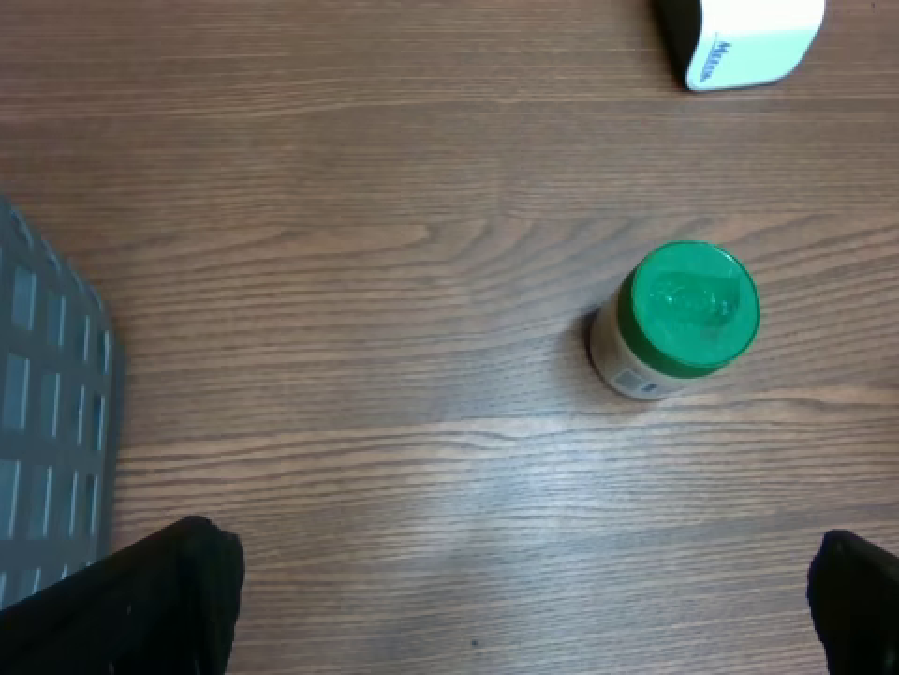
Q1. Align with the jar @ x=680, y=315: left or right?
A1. right

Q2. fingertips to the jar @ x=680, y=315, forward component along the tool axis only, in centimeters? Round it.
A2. 19 centimeters

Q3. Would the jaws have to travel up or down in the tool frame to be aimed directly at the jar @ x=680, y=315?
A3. down

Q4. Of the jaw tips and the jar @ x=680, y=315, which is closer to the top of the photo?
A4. the jar @ x=680, y=315

